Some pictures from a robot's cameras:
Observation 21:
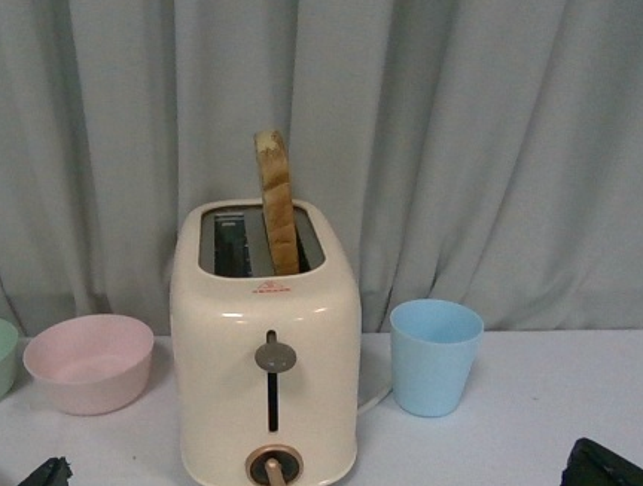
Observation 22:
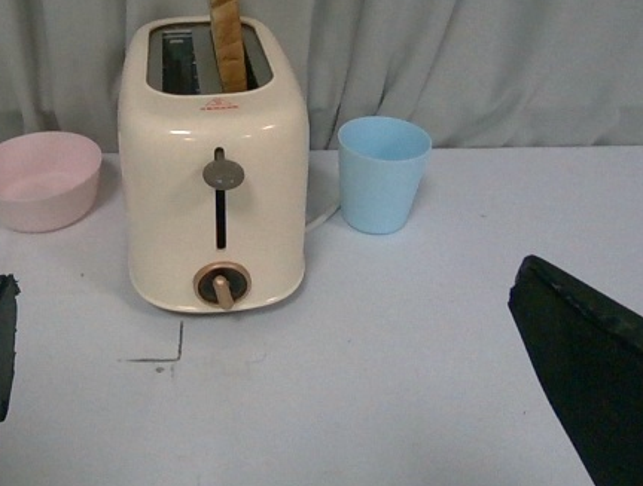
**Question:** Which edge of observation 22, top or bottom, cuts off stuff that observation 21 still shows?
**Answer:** Top

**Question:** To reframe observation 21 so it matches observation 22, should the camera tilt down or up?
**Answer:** Down

